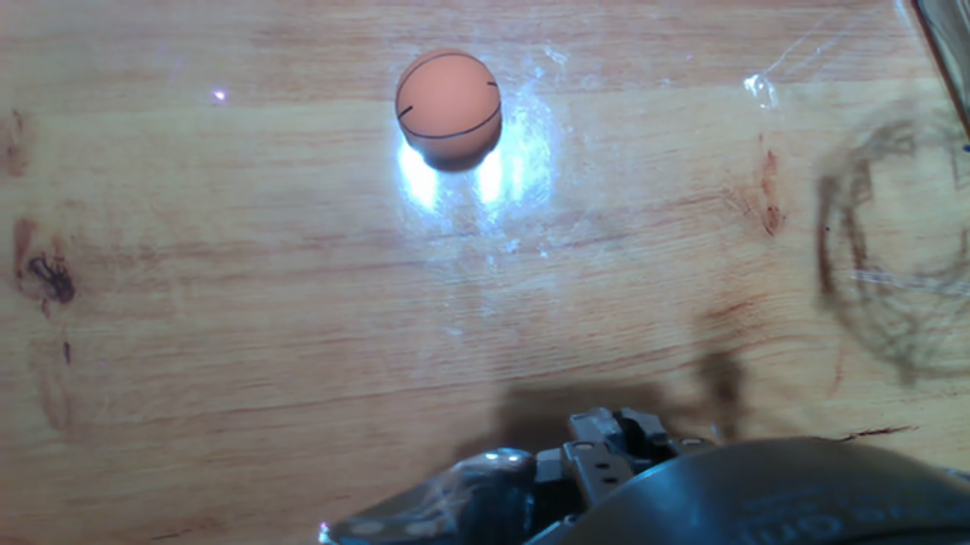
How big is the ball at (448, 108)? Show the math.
True span: about 6.0 cm
Opposite edges: (448, 49), (448, 161)
Span in pixels = 161 - 49 = 112 px
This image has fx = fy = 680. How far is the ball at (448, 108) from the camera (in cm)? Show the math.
Distance from the camera = focal length * true span / span in pixels = 680 * 6.0 / 112 = 36.4 cm
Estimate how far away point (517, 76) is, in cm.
42.2
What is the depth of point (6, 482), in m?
0.430
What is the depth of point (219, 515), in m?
0.431
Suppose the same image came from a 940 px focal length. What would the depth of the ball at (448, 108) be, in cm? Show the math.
Distance from the camera = focal length * true span / span in pixels = 940 * 6.0 / 112 = 50.4 cm
